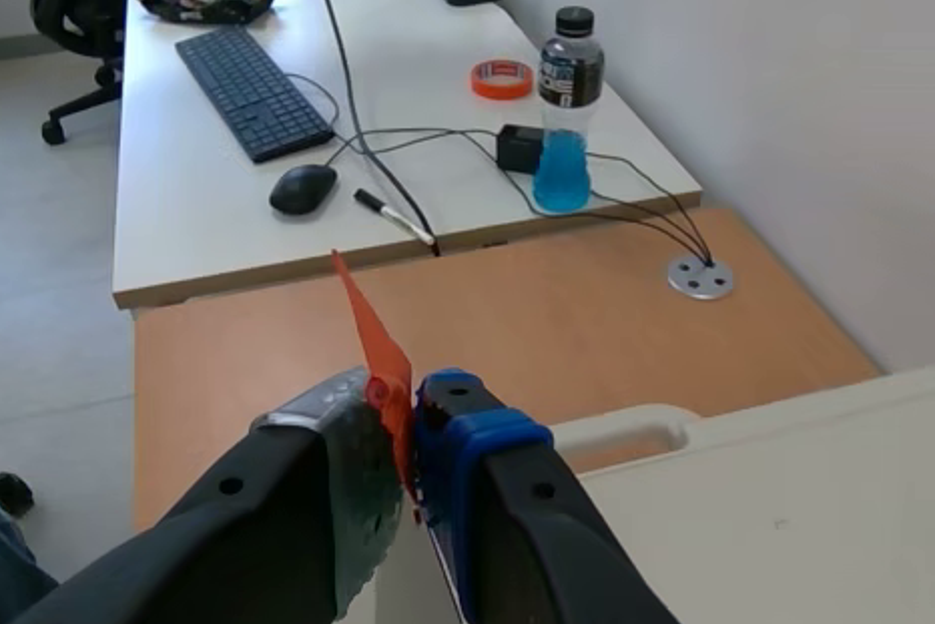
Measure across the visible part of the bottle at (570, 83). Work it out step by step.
Physical span ≈ 22.1 cm
Endpoints: (565, 212), (574, 7)
Span in the image = √((574 − 565)² + (212 − 7)²) = 205 px
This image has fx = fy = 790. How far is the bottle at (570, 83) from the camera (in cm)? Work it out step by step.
Distance = focal length × physical span / span in the image = 790 × 22.1 / 205 = 85.2 cm
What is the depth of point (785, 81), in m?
0.80
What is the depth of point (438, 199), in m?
0.93
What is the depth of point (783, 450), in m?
0.41
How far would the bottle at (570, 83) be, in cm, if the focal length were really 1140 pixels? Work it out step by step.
Distance = focal length × physical span / span in the image = 1140 × 22.1 / 205 = 122.9 cm
